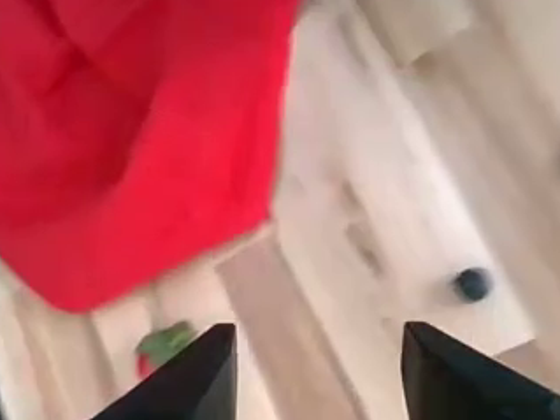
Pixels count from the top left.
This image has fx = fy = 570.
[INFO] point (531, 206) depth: 0.26 meters
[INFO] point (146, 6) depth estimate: 0.33 meters
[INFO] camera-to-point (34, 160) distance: 0.36 meters
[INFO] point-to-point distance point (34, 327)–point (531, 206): 0.30 meters
